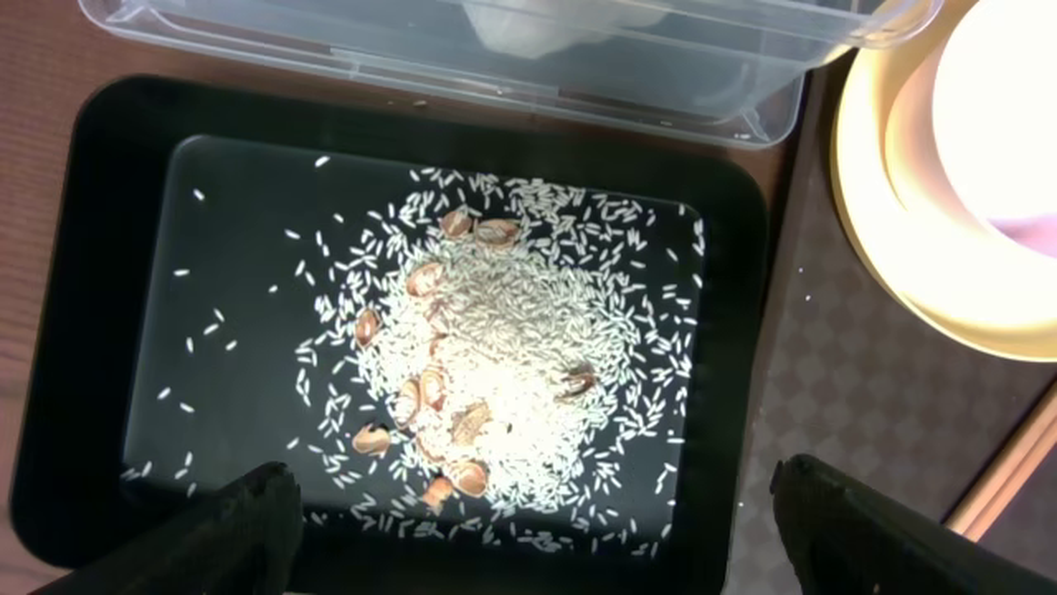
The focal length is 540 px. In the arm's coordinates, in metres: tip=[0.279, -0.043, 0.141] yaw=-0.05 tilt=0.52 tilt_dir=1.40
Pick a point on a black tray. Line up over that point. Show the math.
Black tray: pixel (78, 514)
Where the gripper would land: (506, 393)
Offset right in the image ≈ -0.172 m
Offset up in the image ≈ -0.049 m
Image right, in the arm's axes = (cos(yaw), sin(yaw)) = (cos(-0.05), sin(-0.05)) = (0.999, -0.050)
Image up, in the arm's axes = (-sin(yaw), cos(yaw)) = (0.050, 0.999)
Move = offset right * image right + offset up * image up = -0.172 * (0.999, -0.050) + (-0.049) * (0.050, 0.999) = (-0.174, -0.040) m
Target = tip + move = (0.279, -0.043) + (-0.174, -0.040) = (0.105, -0.083) m
Distance to move = sqrt((-0.174)^2 + (-0.040)^2) = 0.179 m
Lined up already (within 0.02 m)? 0.179 >= 0.02, so no
